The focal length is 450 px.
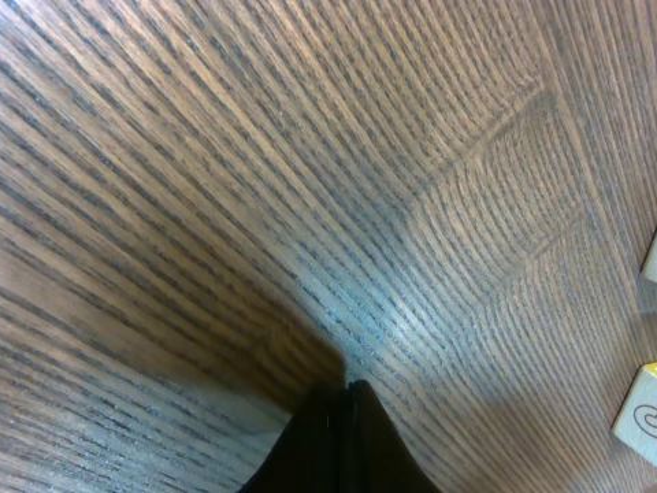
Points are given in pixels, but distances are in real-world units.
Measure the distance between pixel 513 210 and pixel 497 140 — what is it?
0.02 m

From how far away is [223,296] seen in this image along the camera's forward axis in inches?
3.08

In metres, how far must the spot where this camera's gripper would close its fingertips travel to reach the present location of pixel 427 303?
0.03

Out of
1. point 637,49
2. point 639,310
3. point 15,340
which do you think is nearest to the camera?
point 15,340

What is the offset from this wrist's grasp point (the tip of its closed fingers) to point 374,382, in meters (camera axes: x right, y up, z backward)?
(0.009, 0.003, -0.007)

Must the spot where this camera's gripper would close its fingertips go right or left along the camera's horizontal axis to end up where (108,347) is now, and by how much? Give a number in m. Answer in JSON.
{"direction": "left", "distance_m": 0.038}

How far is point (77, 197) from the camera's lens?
6.3 centimetres

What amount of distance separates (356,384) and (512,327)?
0.166 feet

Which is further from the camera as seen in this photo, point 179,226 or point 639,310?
point 639,310

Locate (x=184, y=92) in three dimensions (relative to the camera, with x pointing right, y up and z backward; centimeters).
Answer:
(-2.1, 2.2, -6.4)

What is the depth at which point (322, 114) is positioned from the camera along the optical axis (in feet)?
0.24

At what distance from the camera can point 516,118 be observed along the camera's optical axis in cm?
8.9

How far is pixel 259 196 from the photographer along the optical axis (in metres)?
0.07

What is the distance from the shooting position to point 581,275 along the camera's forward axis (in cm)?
11.9

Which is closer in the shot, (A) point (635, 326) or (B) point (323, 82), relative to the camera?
(B) point (323, 82)

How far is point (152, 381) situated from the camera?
0.08 metres

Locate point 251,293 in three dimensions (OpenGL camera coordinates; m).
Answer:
(-0.014, -0.008, -0.080)

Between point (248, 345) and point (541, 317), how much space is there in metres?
0.08

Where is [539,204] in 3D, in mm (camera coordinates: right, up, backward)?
(49, 10, -102)

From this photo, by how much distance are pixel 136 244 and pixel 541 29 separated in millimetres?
83

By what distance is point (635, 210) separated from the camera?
0.12 m

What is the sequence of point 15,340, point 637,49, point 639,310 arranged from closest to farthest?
point 15,340 < point 637,49 < point 639,310

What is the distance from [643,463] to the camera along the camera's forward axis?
0.629 feet

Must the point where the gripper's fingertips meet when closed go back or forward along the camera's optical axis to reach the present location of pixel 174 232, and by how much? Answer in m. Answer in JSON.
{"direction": "back", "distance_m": 0.024}

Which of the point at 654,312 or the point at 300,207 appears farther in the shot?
the point at 654,312

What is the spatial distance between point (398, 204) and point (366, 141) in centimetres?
1.5
